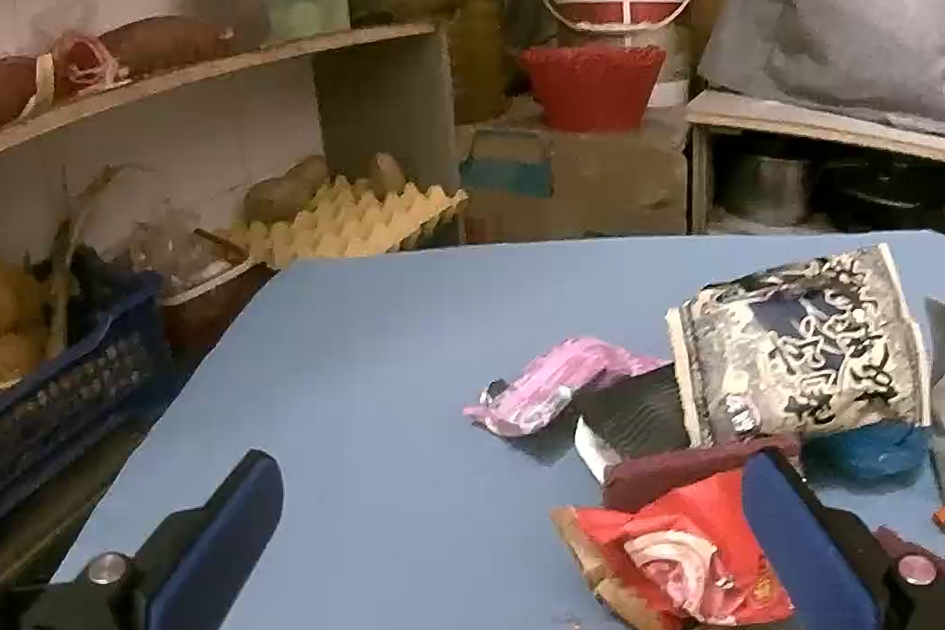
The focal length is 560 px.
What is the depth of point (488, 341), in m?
0.394
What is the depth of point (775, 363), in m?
0.228
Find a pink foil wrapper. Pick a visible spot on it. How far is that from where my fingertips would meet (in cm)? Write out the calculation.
Where the fingertips would meet: pixel (506, 433), depth ≈ 13.1 cm
Pink foil wrapper: pixel (540, 394), depth ≈ 29.8 cm
Ahead = object depth - fingertip depth = 29.8 - 13.1 = 16.7 cm
Right of the fingertips ≈ 1.8 cm
Down from the fingertips ≈ 2.2 cm
Distance = √(ahead² + right² + down²) = √(16.7² + 1.8² + 2.2²) = 16.9 cm
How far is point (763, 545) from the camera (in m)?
0.096
